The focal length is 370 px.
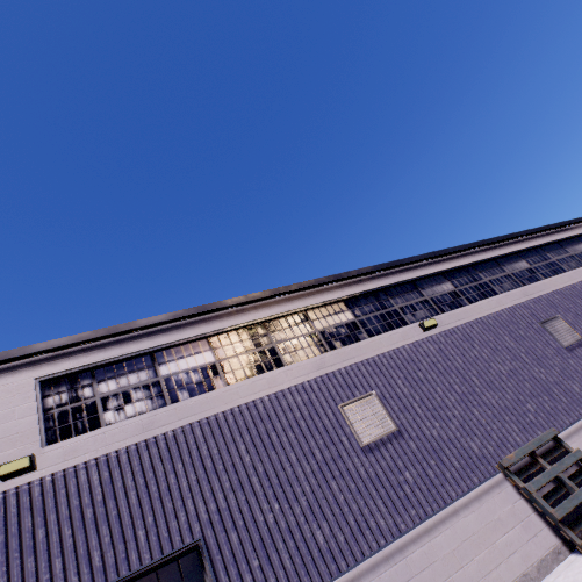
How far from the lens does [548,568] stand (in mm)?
6376

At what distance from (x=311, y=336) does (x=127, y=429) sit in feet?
15.1

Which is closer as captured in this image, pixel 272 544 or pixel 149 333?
pixel 272 544

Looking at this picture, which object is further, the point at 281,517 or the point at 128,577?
the point at 281,517

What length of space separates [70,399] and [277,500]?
4.48m

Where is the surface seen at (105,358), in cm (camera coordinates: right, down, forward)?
(-390, 146, 791)

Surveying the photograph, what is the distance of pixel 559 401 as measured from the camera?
9.07 m

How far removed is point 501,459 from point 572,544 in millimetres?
1836

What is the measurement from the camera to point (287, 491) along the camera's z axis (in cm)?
663

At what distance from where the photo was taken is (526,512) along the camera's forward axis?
702 cm

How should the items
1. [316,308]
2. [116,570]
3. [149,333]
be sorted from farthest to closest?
[316,308] → [149,333] → [116,570]

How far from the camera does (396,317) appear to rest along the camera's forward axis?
10339 millimetres

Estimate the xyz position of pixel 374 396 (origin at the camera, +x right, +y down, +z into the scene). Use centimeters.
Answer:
(192, 245, 827)

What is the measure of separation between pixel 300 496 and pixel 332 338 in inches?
155

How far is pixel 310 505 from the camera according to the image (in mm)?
6523

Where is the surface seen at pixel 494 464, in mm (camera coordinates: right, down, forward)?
(4405, 3769, 7623)

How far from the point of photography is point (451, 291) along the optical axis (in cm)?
1154

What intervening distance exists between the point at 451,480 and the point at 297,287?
5777 millimetres

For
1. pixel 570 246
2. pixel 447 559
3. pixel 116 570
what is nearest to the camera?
pixel 116 570

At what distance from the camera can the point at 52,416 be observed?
23.2 feet

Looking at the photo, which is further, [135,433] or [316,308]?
[316,308]

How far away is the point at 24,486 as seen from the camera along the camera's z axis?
6.10m

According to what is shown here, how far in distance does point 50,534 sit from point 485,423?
8.69 metres
